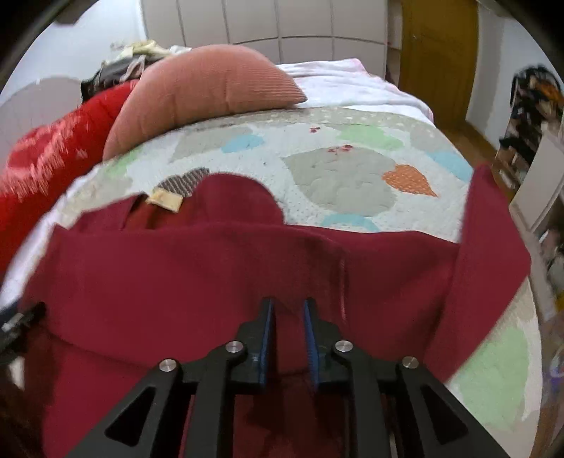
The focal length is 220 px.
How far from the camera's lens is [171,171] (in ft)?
0.841

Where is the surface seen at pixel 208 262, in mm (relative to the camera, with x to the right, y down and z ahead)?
(-47, 8, 134)

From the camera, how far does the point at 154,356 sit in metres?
0.107

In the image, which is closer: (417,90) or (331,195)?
(331,195)

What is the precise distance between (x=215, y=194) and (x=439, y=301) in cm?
17.5

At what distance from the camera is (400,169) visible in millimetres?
209

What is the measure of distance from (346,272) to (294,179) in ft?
0.400

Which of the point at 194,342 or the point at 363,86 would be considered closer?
the point at 194,342

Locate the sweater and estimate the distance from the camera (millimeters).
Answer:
(176, 281), 132 millimeters

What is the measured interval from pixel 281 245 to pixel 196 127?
32.8 cm

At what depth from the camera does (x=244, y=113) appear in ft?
1.146

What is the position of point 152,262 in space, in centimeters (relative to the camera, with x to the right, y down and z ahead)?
(-9.6, 0.9, 14.2)

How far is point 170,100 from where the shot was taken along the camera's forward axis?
0.925ft

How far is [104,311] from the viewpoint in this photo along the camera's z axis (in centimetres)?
12.5

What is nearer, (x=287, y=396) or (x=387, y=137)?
(x=287, y=396)

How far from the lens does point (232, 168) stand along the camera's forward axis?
23.1cm

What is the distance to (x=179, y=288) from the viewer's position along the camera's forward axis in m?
0.130

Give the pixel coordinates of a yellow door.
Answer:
(437, 52)

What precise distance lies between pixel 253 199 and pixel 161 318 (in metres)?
0.103
